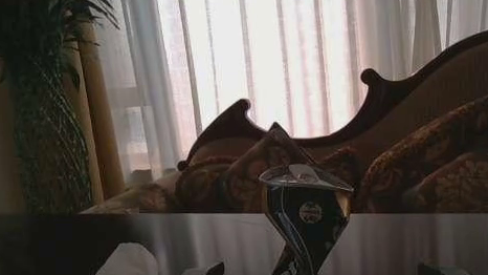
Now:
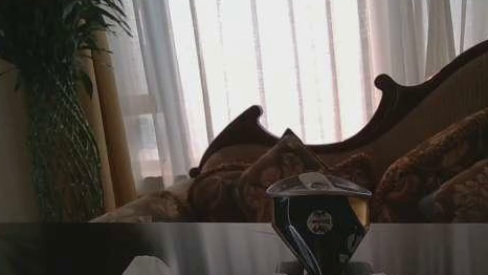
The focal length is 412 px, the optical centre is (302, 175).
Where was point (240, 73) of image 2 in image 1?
[228, 67]
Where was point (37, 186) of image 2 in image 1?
[23, 179]
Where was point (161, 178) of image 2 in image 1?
[150, 171]
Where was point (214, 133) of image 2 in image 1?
[202, 126]
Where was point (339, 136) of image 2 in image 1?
[326, 130]
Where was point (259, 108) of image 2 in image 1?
[247, 102]
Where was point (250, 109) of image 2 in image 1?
[238, 103]
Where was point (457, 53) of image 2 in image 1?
[442, 48]
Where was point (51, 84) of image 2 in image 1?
[38, 76]
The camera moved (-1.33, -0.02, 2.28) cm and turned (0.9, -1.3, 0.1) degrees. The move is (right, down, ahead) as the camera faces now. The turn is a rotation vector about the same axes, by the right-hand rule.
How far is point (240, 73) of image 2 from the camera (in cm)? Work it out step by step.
In image 1: (228, 67)
Lens distortion: small
With the camera's turn undone = (228, 67) rotated by (-0.9, 1.3, -0.1) degrees = (238, 74)
Shift in x = 238 - 240 = -2 px, too small to triangulate
Estimated depth ≈ 239.2 cm
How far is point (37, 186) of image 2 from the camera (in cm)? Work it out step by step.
In image 1: (23, 179)
Lens distortion: small
With the camera's turn undone = (23, 179) rotated by (-0.9, 1.3, -0.1) degrees = (36, 186)
Shift in x = 36 - 37 = -1 px, too small to triangulate
Estimated depth ≈ 189.2 cm
